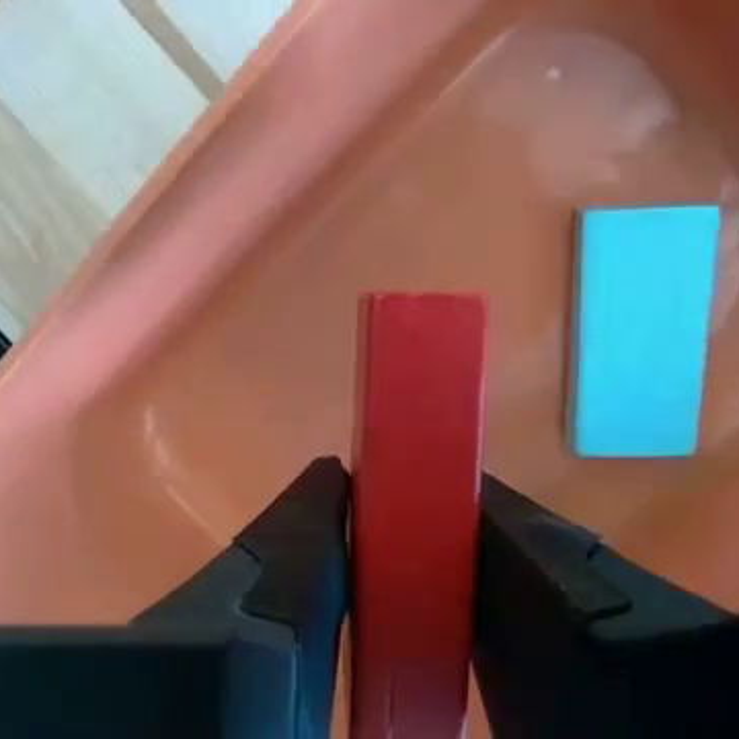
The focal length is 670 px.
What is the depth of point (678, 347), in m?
0.161
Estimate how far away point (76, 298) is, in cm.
10.6
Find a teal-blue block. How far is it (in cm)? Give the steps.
Position in the image: (643, 327)
Edges: (634, 457), (650, 205)
Span in pixels = √((650 - 634)² + (457 - 205)²) = 253 px
Actual span ≈ 6.3 cm
Distance = focal length × actual span / span in pixels = 670 × 6.3 / 253 = 16.7 cm
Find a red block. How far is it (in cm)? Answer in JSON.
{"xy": [417, 411], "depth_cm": 8.1}
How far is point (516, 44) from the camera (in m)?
0.154
